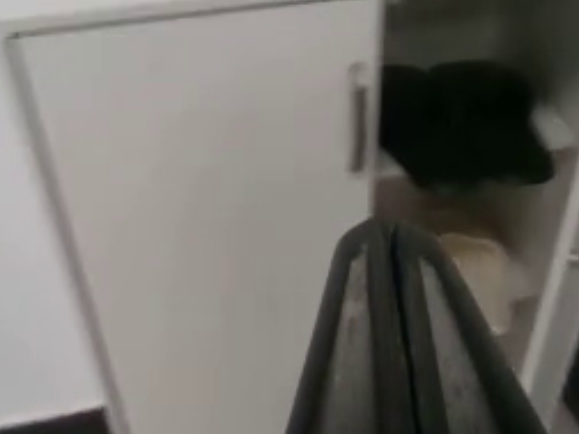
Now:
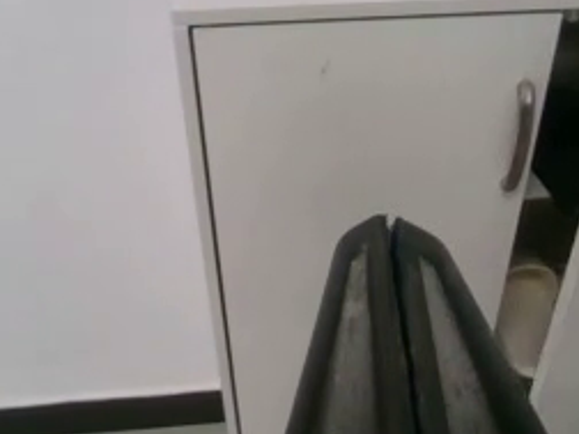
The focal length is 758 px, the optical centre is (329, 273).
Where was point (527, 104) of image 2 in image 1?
[361, 86]
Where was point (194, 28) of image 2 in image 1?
[15, 37]
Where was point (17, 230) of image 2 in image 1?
out of view
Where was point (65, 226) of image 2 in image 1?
out of view
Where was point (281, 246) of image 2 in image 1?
[141, 249]
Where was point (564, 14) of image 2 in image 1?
out of view
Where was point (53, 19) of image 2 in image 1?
out of view
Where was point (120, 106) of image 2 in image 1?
out of view
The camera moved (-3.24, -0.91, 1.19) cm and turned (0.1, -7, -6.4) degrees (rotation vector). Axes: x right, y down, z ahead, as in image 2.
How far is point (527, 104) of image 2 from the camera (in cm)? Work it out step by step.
Same point in image 1: (361, 86)
Lens distortion: small
Corrected for the turn = (361, 86) rotated by (-0.1, 7, 6.4) degrees = (476, 95)
Parallax in x = 476 - 527 = -51 px
Pixels from centre = 476 - 329 = 147 px
Depth = (focal length × move right - pixels from centre × move ahead) / parallax = (758 × (-3.24) - 147 × 1.19) / (-51) = (-2455.92 - 174.93) / (-51) = -2630.85 / (-51) = 51.6 cm
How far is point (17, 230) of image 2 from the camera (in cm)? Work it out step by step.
Same point in image 1: out of view, so can't triangulate
Estimated depth ≈ 87.5 cm
